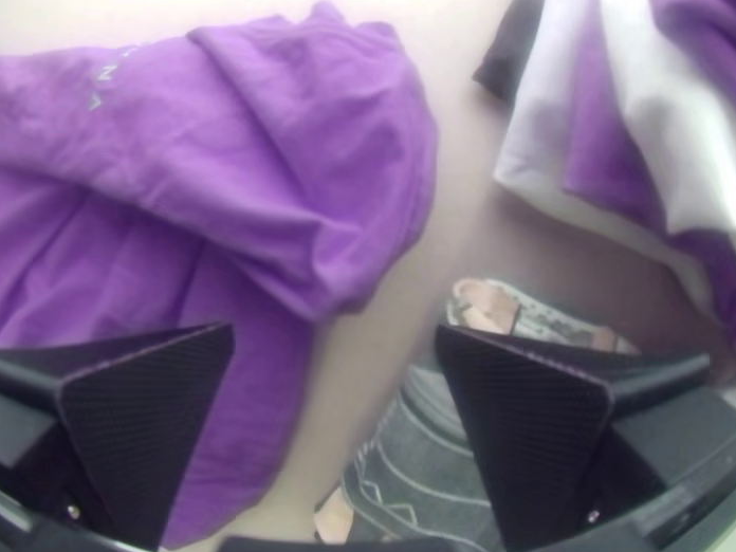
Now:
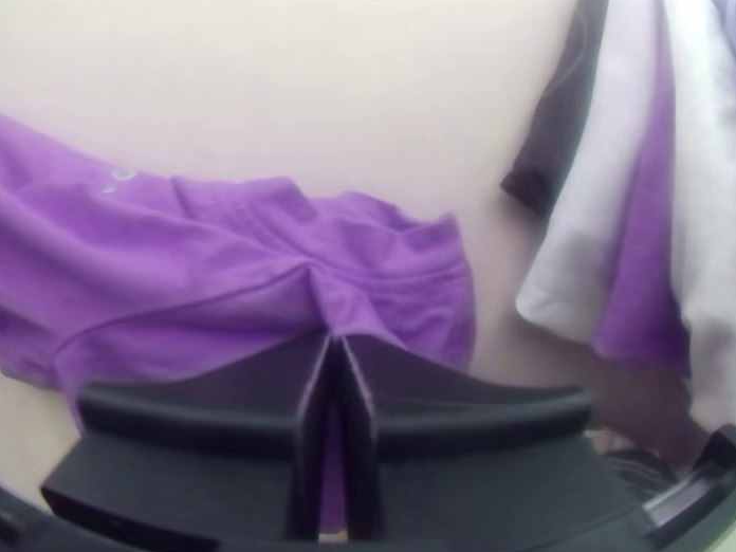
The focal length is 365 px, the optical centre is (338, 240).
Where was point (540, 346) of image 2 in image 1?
[527, 229]
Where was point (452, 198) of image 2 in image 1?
[430, 90]
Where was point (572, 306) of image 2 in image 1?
[545, 174]
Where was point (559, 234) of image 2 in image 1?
[524, 104]
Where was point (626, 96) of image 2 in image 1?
out of view
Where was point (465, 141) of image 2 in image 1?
[440, 46]
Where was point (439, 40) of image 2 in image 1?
out of view
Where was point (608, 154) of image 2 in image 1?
[557, 35]
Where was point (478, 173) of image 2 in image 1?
[453, 71]
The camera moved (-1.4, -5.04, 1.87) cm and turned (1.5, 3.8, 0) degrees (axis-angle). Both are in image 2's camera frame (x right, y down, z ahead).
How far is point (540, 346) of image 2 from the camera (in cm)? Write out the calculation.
Same point in image 1: (527, 229)
Lens distortion: too large to triangulate
Depth by eye ≈ 14.5 cm
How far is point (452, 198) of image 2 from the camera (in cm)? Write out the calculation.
Same point in image 1: (430, 90)
Lens distortion: too large to triangulate
Depth by eye ≈ 14.6 cm
